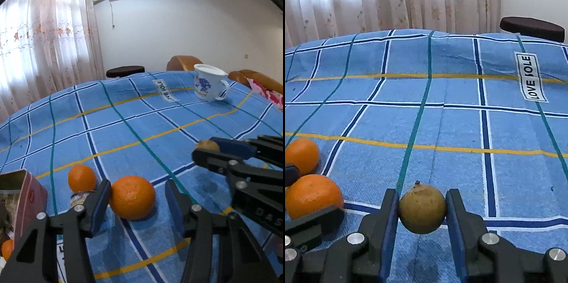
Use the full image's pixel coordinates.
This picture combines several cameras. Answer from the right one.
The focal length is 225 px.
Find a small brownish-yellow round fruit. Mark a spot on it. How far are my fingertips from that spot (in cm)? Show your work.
Where the fingertips would meet: at (421, 199), depth ≈ 12.9 cm
Small brownish-yellow round fruit: at (422, 208), depth ≈ 10.7 cm
Ahead = object depth − fingertip depth = 10.7 − 12.9 = -2.2 cm
Right of the fingertips ≈ 0.0 cm
Down from the fingertips ≈ -0.2 cm
Total distance = √(ahead² + right² + down²) = √((-2.2)² + 0.0² + (-0.2)²) = 2.2 cm
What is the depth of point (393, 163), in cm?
20.8
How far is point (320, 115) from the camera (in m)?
0.29
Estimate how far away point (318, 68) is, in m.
0.40
